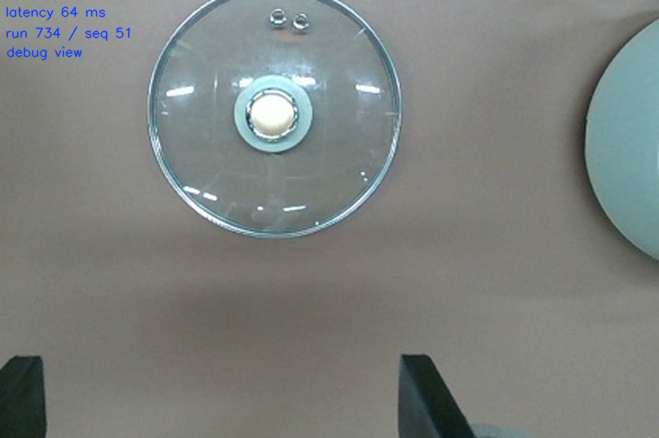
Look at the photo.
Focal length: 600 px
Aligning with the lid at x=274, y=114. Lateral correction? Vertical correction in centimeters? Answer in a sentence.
It needs 2.1 cm right and 5.4 cm up.
